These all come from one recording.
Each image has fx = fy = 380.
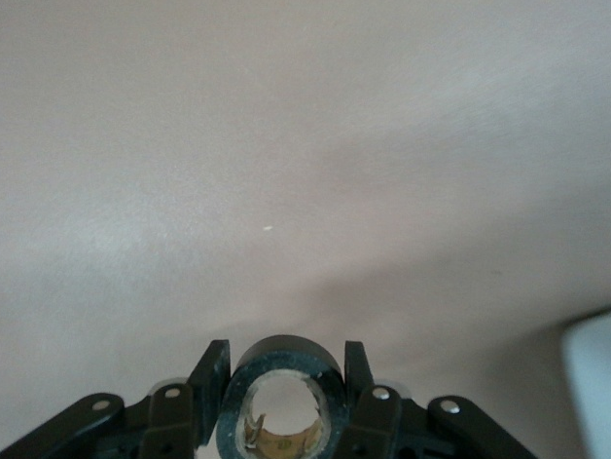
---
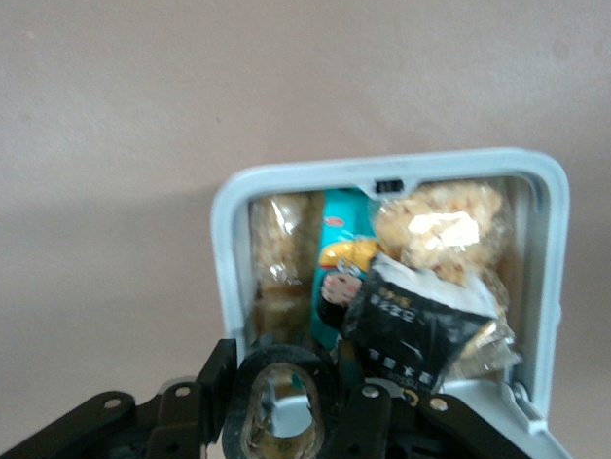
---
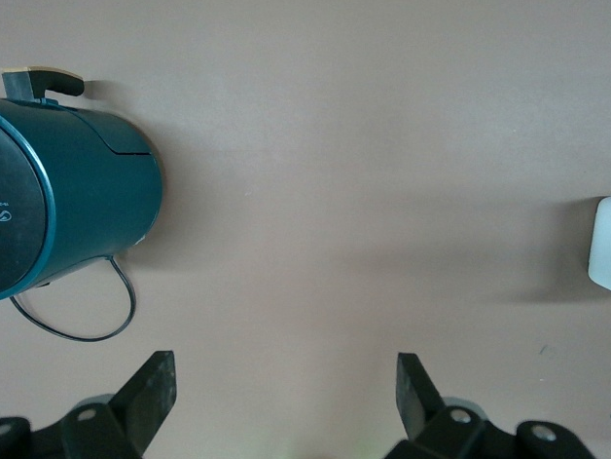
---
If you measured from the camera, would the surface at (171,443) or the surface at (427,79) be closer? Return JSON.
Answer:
{"value": "surface at (427,79)"}
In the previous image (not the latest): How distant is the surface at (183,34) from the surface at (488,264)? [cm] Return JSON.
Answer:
{"value_cm": 23.4}
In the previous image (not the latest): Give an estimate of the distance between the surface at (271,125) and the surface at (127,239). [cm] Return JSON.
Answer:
{"value_cm": 13.2}
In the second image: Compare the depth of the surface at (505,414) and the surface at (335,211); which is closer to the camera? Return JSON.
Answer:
{"value": "surface at (335,211)"}
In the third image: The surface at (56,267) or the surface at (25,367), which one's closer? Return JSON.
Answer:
{"value": "surface at (56,267)"}
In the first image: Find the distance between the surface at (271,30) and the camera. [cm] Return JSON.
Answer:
{"value_cm": 19.3}
